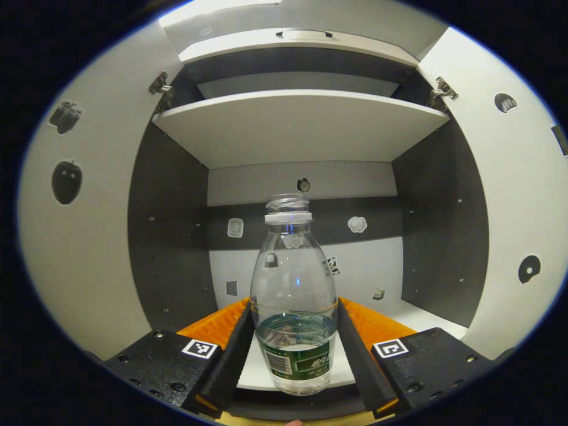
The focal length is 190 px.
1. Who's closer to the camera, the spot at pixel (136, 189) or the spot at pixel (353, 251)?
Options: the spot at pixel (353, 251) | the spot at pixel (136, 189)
the spot at pixel (136, 189)
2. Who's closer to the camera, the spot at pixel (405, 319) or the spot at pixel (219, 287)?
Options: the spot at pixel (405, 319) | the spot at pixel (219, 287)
the spot at pixel (405, 319)
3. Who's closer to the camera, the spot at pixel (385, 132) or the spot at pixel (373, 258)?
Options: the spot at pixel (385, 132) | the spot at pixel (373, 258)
the spot at pixel (385, 132)
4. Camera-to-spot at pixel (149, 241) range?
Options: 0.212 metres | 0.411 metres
0.212 metres
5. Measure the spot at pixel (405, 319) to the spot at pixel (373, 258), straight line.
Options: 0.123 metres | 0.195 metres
0.195 metres
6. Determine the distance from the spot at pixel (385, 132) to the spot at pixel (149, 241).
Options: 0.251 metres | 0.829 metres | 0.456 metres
0.456 metres
